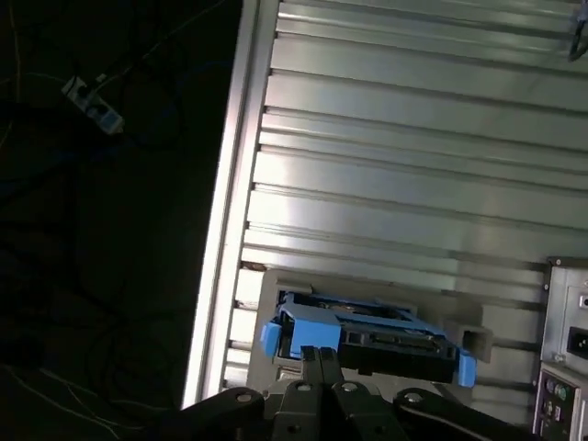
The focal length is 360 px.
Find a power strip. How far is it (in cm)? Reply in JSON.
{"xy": [95, 107], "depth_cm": 119.3}
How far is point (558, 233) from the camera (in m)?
0.360
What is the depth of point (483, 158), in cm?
36.5
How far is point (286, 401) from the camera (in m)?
0.100
